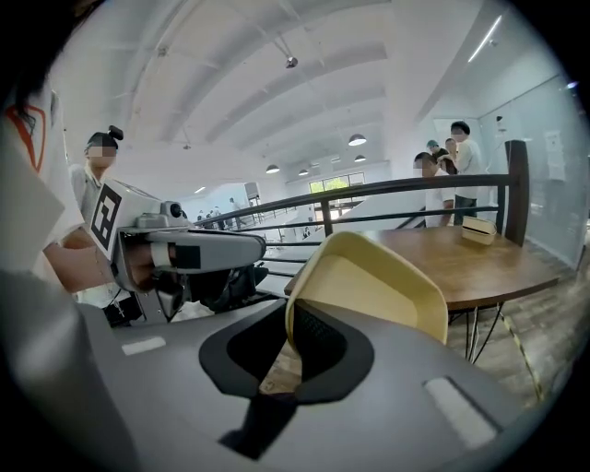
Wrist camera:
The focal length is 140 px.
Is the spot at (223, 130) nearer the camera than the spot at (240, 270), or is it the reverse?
the spot at (240, 270)
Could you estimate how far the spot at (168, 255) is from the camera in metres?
about 0.10 m
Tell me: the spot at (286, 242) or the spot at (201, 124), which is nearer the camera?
the spot at (286, 242)
